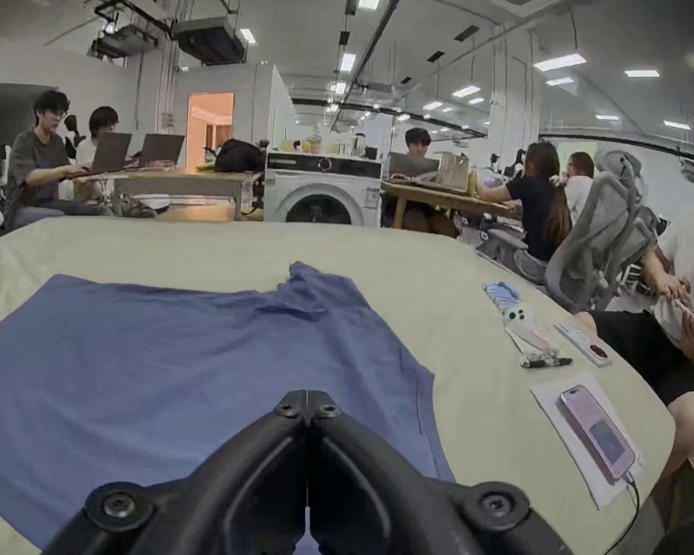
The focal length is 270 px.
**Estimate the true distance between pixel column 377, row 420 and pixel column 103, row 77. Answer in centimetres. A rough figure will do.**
663

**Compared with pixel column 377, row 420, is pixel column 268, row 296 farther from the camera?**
yep

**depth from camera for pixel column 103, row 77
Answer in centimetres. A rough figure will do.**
277

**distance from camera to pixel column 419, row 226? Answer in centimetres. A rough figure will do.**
167

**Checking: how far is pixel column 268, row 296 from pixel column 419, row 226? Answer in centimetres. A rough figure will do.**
142

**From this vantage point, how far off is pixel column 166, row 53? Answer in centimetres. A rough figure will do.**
363

